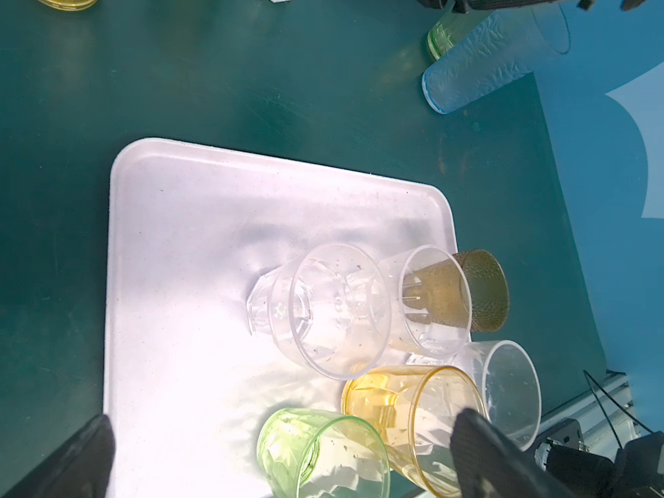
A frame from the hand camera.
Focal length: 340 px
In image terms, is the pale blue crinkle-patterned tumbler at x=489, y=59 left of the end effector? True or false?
False.
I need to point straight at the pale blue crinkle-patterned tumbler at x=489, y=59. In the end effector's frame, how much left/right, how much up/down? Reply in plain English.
Shift 24.1 cm to the right and 8.1 cm up.
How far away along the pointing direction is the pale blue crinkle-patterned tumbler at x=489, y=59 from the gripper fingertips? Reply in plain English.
Something like 35.9 cm.
